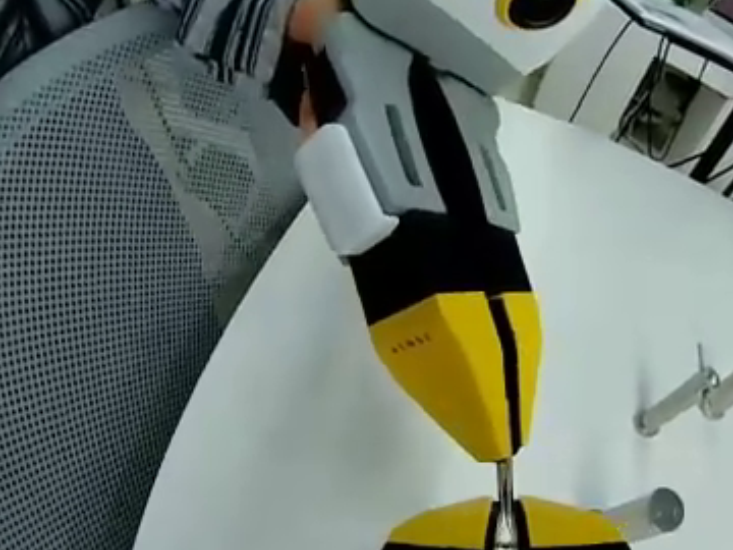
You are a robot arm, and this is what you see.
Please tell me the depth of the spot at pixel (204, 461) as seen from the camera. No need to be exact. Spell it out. Nineteen centimetres
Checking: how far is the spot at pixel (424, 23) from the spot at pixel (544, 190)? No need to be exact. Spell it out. Twenty-seven centimetres
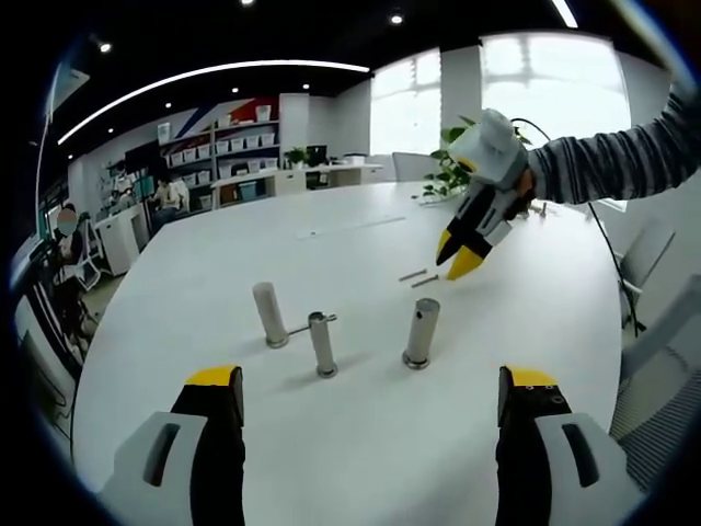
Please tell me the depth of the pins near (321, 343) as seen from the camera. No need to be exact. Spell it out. Seventeen centimetres
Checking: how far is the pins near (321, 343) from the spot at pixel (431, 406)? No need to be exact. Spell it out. Ten centimetres
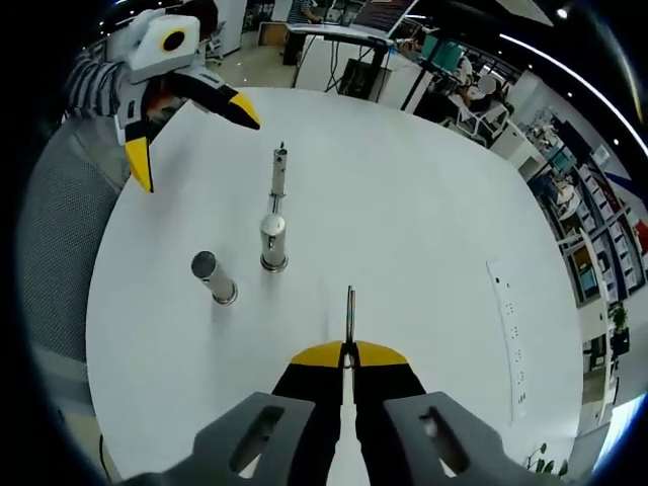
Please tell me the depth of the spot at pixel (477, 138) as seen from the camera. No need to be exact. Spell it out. Two hundred thirty-two centimetres
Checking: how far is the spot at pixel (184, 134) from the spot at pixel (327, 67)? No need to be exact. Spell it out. One hundred seventy-nine centimetres
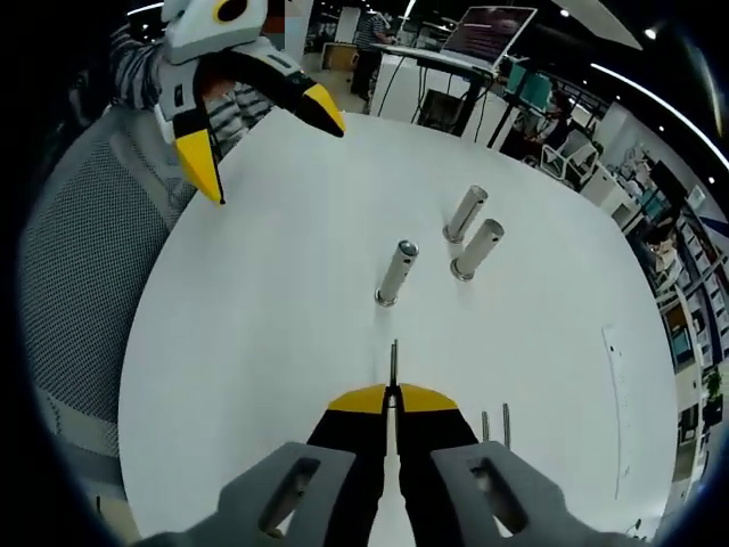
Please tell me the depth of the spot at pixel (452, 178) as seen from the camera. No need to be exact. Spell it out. Thirty-three centimetres
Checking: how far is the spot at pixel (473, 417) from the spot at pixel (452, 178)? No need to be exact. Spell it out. Thirty-two centimetres
